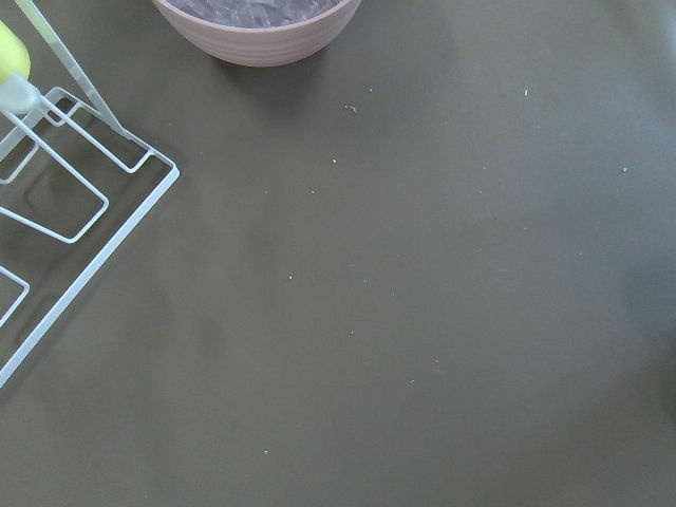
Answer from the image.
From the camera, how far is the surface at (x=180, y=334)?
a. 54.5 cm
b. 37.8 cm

b.

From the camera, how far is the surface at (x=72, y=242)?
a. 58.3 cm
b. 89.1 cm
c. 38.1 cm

c.

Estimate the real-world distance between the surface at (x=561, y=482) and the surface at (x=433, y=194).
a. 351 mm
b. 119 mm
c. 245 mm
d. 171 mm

c.

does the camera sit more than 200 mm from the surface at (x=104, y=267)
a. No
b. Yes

b.

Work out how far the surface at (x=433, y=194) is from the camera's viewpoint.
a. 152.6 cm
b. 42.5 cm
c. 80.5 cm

b.

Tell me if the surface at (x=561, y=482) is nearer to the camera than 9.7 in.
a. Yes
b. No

b.

